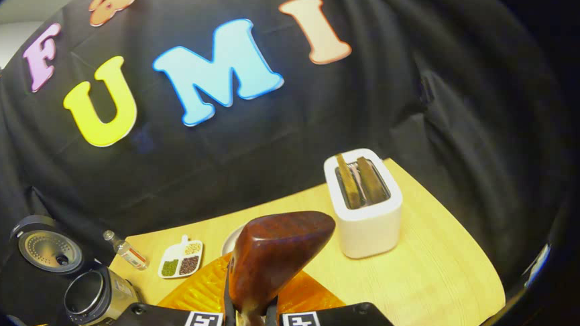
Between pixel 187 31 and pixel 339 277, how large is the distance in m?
0.84

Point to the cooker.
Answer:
(94, 298)

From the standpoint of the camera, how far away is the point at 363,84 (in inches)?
26.39

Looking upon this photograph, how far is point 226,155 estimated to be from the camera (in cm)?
68.0

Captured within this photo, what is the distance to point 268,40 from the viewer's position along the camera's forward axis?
561mm

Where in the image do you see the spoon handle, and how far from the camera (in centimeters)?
[278,250], 6.4 centimeters

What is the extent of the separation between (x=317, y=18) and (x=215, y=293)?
788 millimetres

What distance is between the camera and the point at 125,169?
0.61 metres

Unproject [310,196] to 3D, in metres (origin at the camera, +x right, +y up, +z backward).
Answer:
(0.066, -0.116, -0.656)

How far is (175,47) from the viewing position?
50.7cm

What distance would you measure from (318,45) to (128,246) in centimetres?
96.2

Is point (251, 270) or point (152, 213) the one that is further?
point (152, 213)

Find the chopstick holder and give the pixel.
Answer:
(365, 206)

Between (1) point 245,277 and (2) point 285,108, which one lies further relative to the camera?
(2) point 285,108

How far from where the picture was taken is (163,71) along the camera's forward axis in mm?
531

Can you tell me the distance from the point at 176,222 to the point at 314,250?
0.85m

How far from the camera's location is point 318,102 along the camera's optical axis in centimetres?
66.5

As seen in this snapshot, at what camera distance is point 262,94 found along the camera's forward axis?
624mm

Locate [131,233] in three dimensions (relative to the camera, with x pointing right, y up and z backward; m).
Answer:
(-0.699, -0.374, -0.726)

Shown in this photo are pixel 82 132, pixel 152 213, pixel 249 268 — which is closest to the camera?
pixel 249 268
